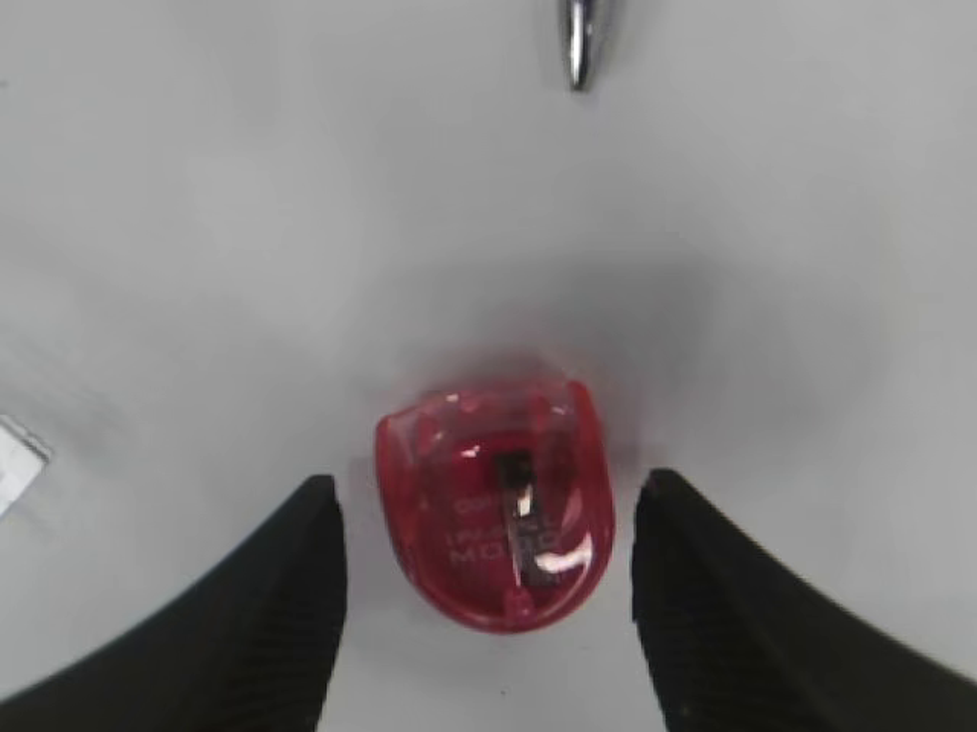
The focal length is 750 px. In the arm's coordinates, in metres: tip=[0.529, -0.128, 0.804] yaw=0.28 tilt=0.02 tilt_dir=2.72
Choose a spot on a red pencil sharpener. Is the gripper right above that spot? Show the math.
Red pencil sharpener: at (495, 504)
Where the gripper would land: (484, 494)
Offset right in the picture ~ 0.002 m
Offset up in the picture ~ -0.001 m
Picture right, in the arm's axes = (cos(yaw), sin(yaw)) = (cos(0.28), sin(0.28)) = (0.961, 0.276)
Picture up, in the arm's axes = (-sin(yaw), cos(yaw)) = (-0.276, 0.961)
Move = offset right * picture right + offset up * picture up = 0.002 * (0.961, 0.276) + (-0.001) * (-0.276, 0.961) = (0.002, 0.000) m
Target = tip + move = (0.529, -0.128) + (0.002, 0.000) = (0.531, -0.128) m
Distance to move = sqrt(0.002**2 + 0.000**2) = 0.002 m
Lined up (within 0.02 m)? 0.002 < 0.02, so yes
